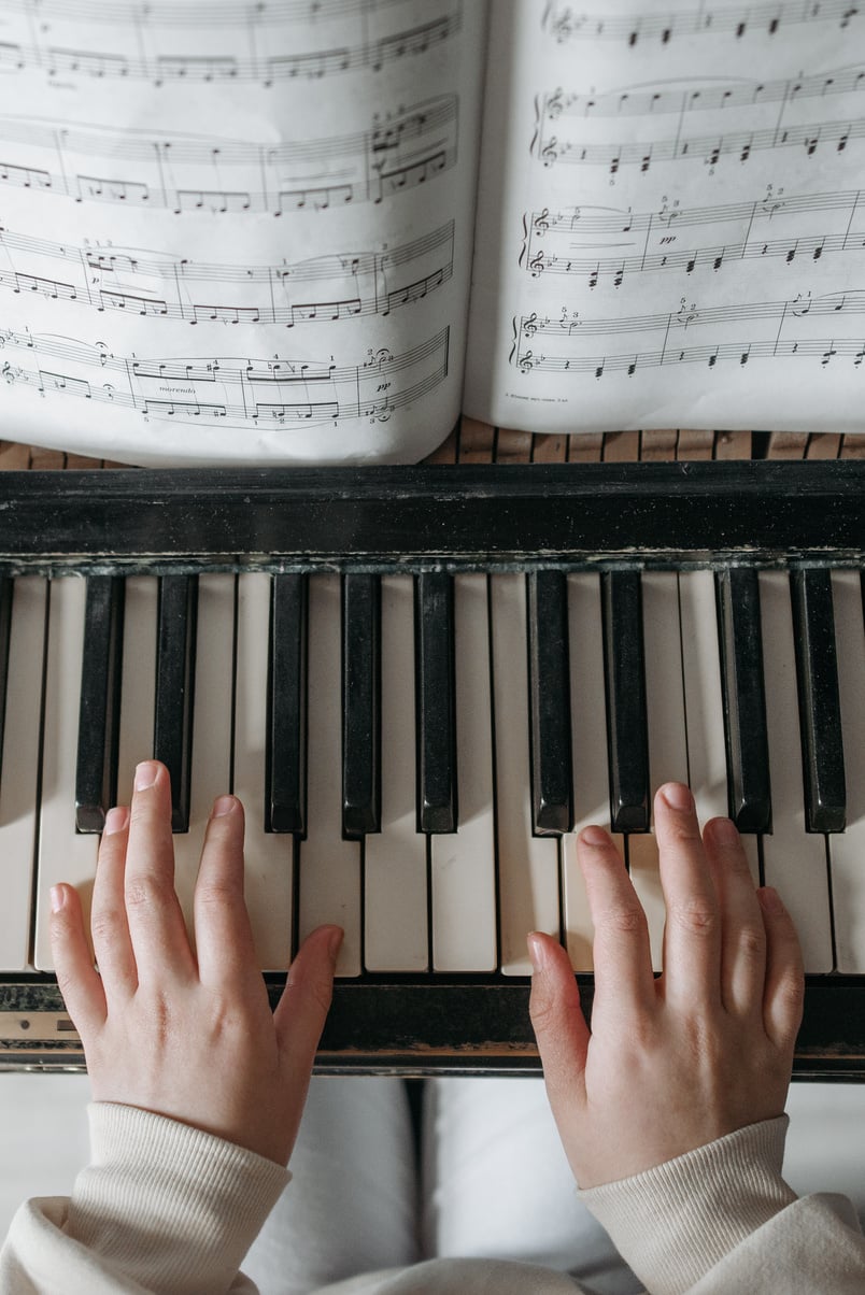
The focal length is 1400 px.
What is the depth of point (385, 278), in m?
0.43
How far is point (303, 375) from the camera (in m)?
0.47
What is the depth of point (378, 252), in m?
0.42
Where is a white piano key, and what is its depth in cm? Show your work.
Location: (788, 788)
Edges: (768, 571), (811, 967)
Apparent span = sqrt((811 - 768)**2 + (967 - 571)**2) = 398 px
Physical span ~ 14.2 cm
Depth = focal length * physical span / apparent span = 1400 * 14.2 / 398 = 49.9 cm
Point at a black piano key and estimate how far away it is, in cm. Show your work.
Location: (743, 697)
Edges: (736, 567), (751, 831)
Apparent span = sqrt((751 - 736)**2 + (831 - 567)**2) = 264 px
Physical span ~ 9.4 cm
Depth = focal length * physical span / apparent span = 1400 * 9.4 / 264 = 49.8 cm
